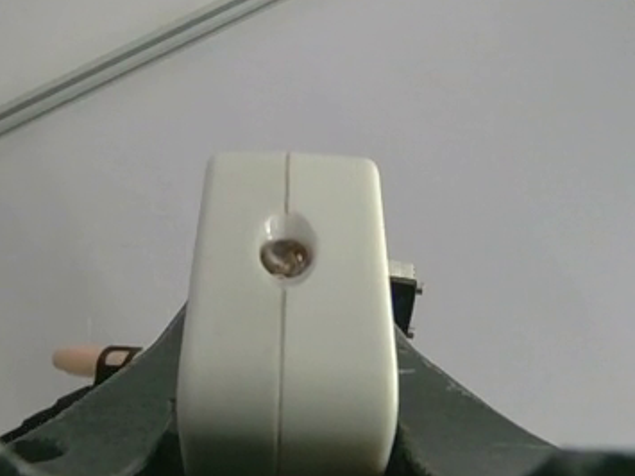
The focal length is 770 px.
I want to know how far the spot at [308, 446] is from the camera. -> ~6.9 cm
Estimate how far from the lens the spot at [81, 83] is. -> ~99.5 cm
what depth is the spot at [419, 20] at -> ~98.7 cm
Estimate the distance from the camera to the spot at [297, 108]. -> ~97.7 cm
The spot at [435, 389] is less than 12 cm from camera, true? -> yes
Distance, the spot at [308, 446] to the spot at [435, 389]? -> ~3.0 cm
